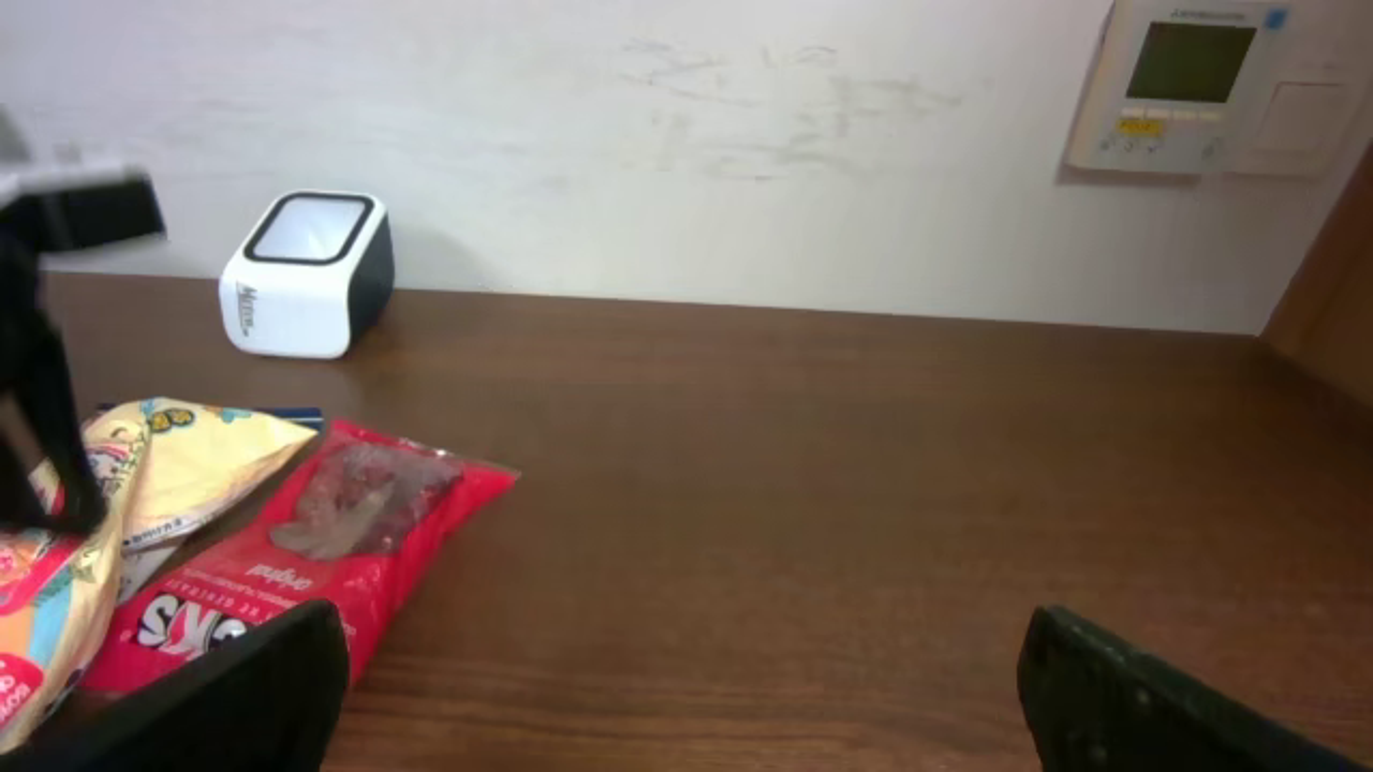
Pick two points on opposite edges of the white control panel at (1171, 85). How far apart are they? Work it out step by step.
True span ≈ 14.7 cm
Edge pixels: (1090, 81), (1272, 90)
Apparent span = sqrt((1272 - 1090)^2 + (90 - 81)^2) = 182 px
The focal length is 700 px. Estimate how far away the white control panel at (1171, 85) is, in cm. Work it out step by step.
Depth = focal length * true span / apparent span = 700 * 14.7 / 182 = 56.5 cm
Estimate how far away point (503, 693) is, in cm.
27.6
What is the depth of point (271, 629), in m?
0.08
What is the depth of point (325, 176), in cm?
57.6
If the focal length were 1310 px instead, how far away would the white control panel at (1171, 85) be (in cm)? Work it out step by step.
Depth = focal length * true span / apparent span = 1310 * 14.7 / 182 = 105.8 cm
